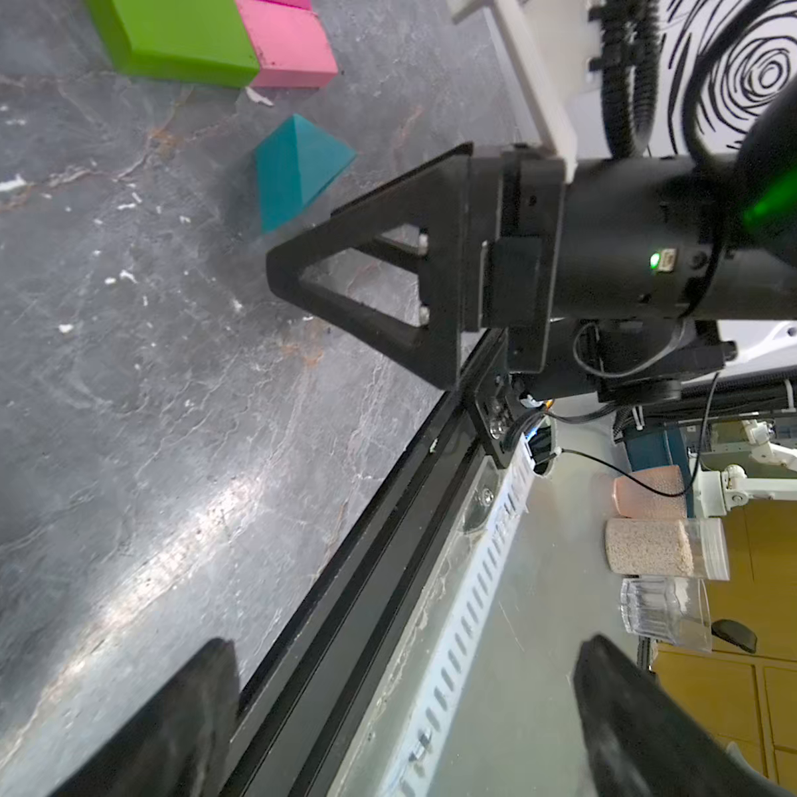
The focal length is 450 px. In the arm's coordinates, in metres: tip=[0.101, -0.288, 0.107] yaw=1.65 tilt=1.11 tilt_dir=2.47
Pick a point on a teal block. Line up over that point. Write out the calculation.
Teal block: at (304, 159)
Going straight down, the gripper lands at: (169, 606)
Offset right in the picture ≈ 0.025 m
Offset up in the picture ≈ 0.171 m
Picture right, in the arm's axes = (cos(yaw), sin(yaw)) = (cos(1.65), sin(1.65)) = (-0.079, 0.997)
Picture up, in the arm's axes = (-sin(yaw), cos(yaw)) = (-0.997, -0.079)
Move = offset right · picture right + offset up · picture up = 0.025 · (-0.079, 0.997) + 0.171 · (-0.997, -0.079) = (-0.172, 0.011) m
Target = tip + move = (0.101, -0.288) + (-0.172, 0.011) = (-0.071, -0.277) m
Distance to move = √((-0.172)² + 0.011²) = 0.172 m
Lined up already (within 0.02 m)? 0.172 ≥ 0.02, so no
